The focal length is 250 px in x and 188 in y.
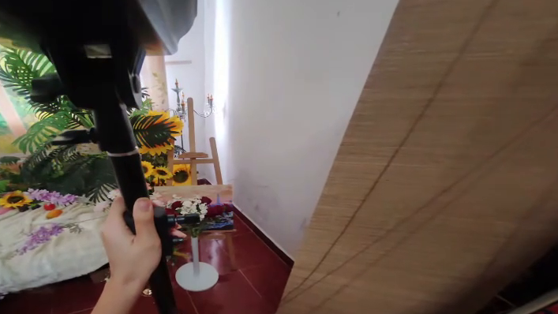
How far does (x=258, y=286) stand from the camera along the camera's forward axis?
1544 millimetres

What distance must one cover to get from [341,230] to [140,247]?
66.5cm

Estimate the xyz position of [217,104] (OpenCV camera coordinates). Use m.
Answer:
(-0.505, -0.579, 2.230)

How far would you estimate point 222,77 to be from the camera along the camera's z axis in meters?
2.049

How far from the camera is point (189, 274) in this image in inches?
53.68

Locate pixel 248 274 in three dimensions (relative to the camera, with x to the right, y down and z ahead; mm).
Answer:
(-154, 1005, 1528)

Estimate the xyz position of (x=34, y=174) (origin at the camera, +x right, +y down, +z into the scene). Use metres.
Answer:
(-1.260, 0.072, 1.027)

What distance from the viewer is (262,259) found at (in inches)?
66.34

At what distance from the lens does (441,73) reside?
23.41 inches

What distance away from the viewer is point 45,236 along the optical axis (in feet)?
2.940

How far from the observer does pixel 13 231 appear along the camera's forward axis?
1119 millimetres

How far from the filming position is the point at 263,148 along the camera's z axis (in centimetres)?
181.8

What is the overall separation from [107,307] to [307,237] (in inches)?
26.04

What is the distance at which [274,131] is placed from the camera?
1.822 m
